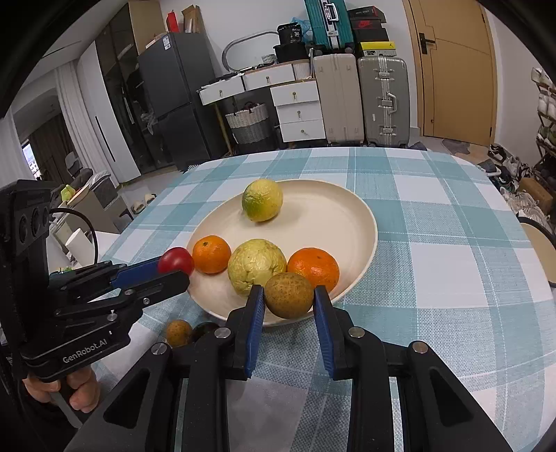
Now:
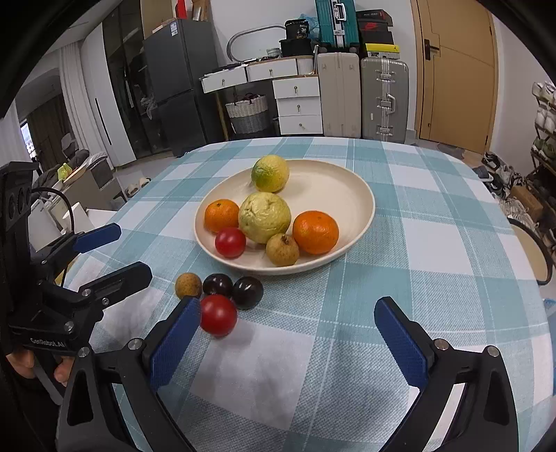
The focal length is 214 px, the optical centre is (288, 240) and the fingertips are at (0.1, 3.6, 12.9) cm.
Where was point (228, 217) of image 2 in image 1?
[216, 258]
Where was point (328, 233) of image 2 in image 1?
[328, 277]
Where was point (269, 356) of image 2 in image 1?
[261, 408]
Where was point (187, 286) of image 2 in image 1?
[176, 336]
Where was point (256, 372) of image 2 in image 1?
[249, 423]
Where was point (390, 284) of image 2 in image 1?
[394, 328]
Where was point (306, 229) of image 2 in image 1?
[303, 272]
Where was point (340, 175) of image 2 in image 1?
[338, 196]
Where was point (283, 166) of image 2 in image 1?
[275, 192]
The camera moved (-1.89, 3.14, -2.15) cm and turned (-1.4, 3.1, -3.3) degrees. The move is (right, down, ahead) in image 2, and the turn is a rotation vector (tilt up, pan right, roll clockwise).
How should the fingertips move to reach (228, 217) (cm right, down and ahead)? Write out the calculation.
Same point in image 1: (216, 258)
Lens distortion: small
Without the rotation = (216, 258) rotated by (1.4, -3.1, 3.3) degrees = (202, 248)
Parallax in y = 248 − 217 = 31 px
Pixels from centre = 248 − 240 = 8 px
Depth = (focal length × move down − pixels from centre × move ahead) ÷ parallax = (214 × 3.14 − 8 × (-2.15)) ÷ 31 = (671.96 − (-17.2)) ÷ 31 = 689.16 ÷ 31 = 22.2 cm
Right of the camera ≈ -6.4 cm
Down from the camera ≈ -2.5 cm
From the fingertips = (right, down, depth) − fingertips = (-6.4, -2.5, 22.2) − (0.1, 3.6, 12.9) = (-6.5, -6.1, 9.3) cm
Would closing now pinch that exact spot? no
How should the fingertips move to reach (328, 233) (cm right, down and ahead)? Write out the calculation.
Same point in image 1: (328, 277)
Lens distortion: small
Without the rotation = (328, 277) rotated by (1.4, -3.1, 3.3) degrees = (314, 273)
Parallax in y = 273 − 233 = 40 px
Pixels from centre = 273 − 240 = 33 px
Depth = (focal length × move down − pixels from centre × move ahead) ÷ parallax = (214 × 3.14 − 33 × (-2.15)) ÷ 40 = (671.96 − (-70.95)) ÷ 40 = 742.91 ÷ 40 = 18.6 cm
Right of the camera = (x − centre x) × depth ÷ focal length = (328 − 288) × 18.6 ÷ 214 = 3.5 cm
Down from the camera = (y − centre y) × depth ÷ focal length = (233 − 240) × 18.6 ÷ 214 = -0.6 cm
From the fingertips = (right, down, depth) − fingertips = (3.5, -0.6, 18.6) − (0.1, 3.6, 12.9) = (3.4, -4.2, 5.7) cm
Would closing now pinch that exact spot? no
